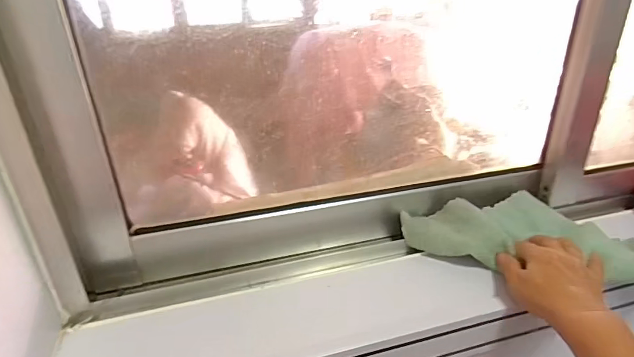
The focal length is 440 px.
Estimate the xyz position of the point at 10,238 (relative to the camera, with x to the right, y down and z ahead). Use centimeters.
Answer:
(-25.4, 5.1, 37.1)

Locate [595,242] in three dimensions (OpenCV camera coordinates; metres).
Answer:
(0.329, 0.076, 0.506)

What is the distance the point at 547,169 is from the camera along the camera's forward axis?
0.585 metres

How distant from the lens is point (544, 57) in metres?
0.838

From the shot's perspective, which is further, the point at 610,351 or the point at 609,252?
the point at 609,252

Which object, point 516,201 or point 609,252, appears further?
point 516,201

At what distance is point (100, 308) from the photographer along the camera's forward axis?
469 mm

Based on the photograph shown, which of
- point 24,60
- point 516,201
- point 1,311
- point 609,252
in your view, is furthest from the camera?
point 516,201

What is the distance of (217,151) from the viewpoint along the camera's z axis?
5.524 feet

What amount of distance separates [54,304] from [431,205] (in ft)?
1.494

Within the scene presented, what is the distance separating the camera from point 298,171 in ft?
2.625

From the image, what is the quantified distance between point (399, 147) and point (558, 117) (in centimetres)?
25.4

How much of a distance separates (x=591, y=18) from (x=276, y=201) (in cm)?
42.8

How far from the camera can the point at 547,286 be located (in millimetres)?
405

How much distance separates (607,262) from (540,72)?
1.607 feet

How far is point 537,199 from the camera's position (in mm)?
585

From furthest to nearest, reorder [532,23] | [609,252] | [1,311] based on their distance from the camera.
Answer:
[532,23]
[609,252]
[1,311]

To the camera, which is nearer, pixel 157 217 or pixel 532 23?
pixel 157 217

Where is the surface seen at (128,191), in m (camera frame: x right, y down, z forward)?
(-0.242, 0.017, 0.576)

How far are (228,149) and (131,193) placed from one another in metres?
1.146

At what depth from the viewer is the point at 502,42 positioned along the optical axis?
35.09 inches

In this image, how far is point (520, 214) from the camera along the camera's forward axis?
580 millimetres

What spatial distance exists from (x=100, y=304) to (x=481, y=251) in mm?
422
